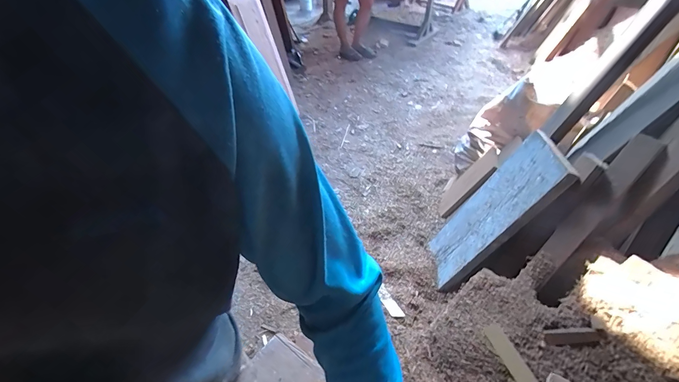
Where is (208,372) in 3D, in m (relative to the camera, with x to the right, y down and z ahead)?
(-0.169, 0.234, 0.432)

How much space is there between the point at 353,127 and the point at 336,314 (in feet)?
7.005

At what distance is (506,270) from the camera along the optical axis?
107.8cm

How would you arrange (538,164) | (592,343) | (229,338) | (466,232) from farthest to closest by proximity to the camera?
(466,232), (538,164), (592,343), (229,338)

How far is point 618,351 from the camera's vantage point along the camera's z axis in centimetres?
79.7

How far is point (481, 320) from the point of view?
0.970m

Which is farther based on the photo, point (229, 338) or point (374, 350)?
point (229, 338)

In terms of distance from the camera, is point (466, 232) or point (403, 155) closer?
point (466, 232)

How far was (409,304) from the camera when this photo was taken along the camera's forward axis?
4.135 feet

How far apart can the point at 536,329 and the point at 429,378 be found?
0.326m

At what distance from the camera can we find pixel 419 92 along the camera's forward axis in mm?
2744

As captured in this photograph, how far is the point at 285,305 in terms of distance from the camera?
4.442ft

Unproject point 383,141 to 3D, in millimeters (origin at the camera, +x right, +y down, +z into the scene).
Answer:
(294, -332, 2224)

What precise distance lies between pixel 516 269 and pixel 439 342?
339 mm

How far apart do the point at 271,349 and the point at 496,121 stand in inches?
52.89

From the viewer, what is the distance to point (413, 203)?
5.578 feet

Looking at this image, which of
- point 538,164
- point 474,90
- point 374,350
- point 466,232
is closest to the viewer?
point 374,350

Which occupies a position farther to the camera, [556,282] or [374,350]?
[556,282]

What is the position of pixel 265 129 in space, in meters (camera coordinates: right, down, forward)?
(-0.045, -0.038, 0.203)

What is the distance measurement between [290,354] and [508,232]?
2.682 feet

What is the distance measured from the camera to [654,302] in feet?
2.586

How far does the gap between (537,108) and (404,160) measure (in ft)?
2.726

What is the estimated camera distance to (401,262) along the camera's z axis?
143.9 centimetres
